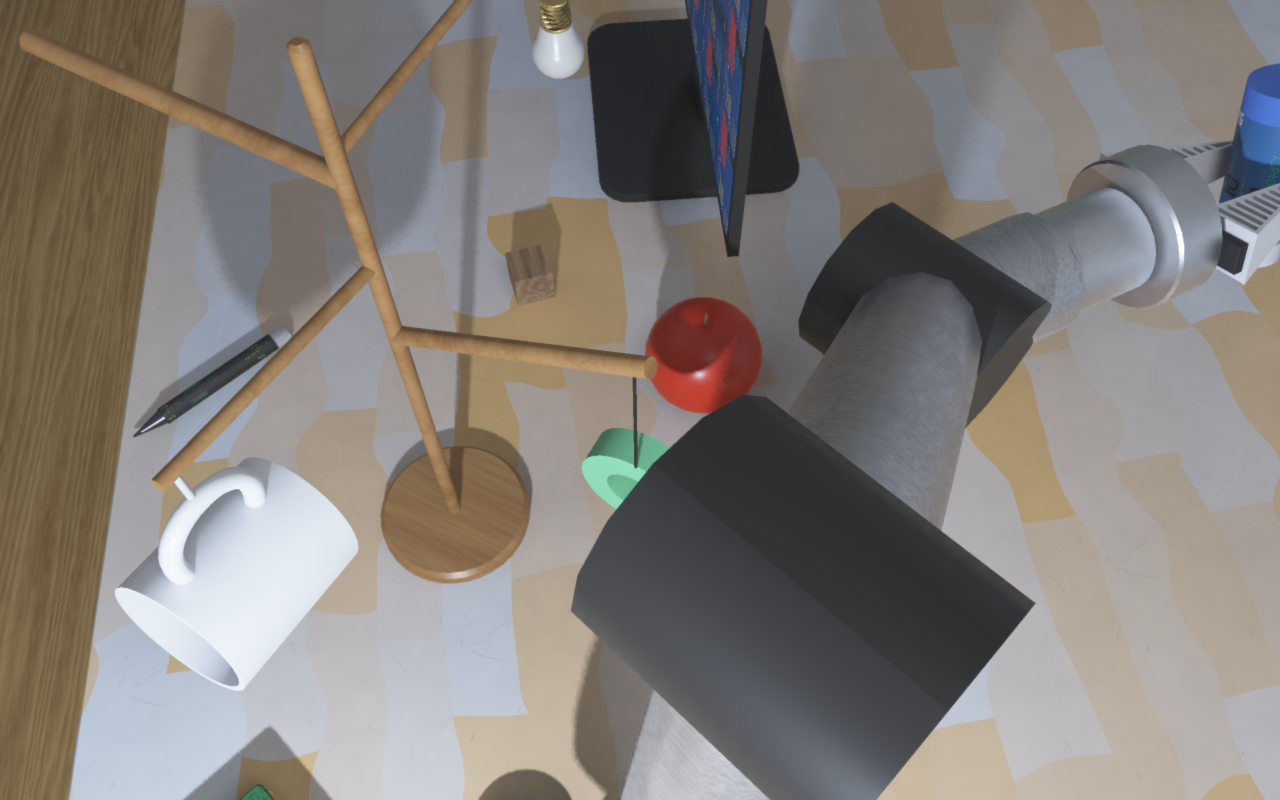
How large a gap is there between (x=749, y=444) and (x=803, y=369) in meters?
0.550

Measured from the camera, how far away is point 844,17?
1023mm

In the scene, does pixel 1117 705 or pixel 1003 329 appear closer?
pixel 1003 329

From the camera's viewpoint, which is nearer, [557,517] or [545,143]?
[557,517]

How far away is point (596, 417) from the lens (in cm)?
78.7

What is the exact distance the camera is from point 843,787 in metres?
0.239

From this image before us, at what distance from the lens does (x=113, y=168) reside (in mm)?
2021

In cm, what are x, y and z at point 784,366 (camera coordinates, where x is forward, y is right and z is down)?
(81.0, 10.9, -2.5)

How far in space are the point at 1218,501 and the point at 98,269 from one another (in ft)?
5.900

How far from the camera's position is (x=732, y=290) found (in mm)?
849

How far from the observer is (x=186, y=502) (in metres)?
0.453

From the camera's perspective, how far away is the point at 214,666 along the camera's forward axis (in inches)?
20.44

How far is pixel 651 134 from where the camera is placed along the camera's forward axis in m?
0.927

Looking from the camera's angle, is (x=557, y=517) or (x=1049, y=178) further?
(x=1049, y=178)

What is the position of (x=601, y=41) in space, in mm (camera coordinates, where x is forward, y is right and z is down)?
(992, -36, -331)

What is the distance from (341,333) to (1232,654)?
0.661 m

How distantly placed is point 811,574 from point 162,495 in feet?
2.068

